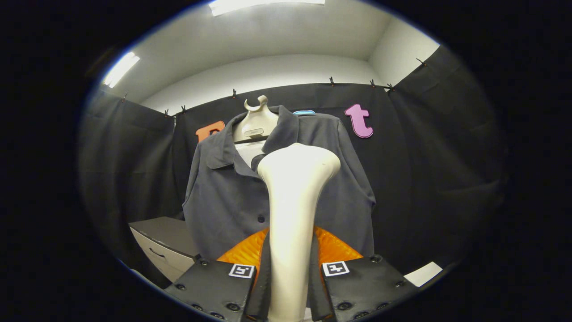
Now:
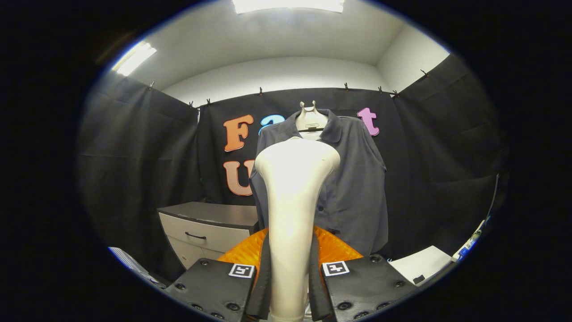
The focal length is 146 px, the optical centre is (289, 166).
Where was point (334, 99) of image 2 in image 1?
[316, 96]
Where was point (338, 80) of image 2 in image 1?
[323, 76]
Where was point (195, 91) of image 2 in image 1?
[172, 99]
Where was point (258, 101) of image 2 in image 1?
[232, 104]
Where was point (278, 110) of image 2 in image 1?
hidden
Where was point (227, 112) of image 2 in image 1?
[200, 119]
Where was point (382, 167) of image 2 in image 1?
[366, 193]
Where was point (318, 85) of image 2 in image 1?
[299, 82]
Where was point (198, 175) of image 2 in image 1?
[174, 187]
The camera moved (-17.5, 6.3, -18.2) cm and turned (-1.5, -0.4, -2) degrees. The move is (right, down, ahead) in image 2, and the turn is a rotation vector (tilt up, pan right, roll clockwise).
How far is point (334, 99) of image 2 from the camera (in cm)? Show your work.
Match in image 1: (316, 96)
Lens distortion: too large to triangulate
Depth ≈ 117.4 cm
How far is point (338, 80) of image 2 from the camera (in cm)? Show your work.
Match in image 1: (323, 76)
Lens distortion: too large to triangulate
Depth ≈ 141.2 cm
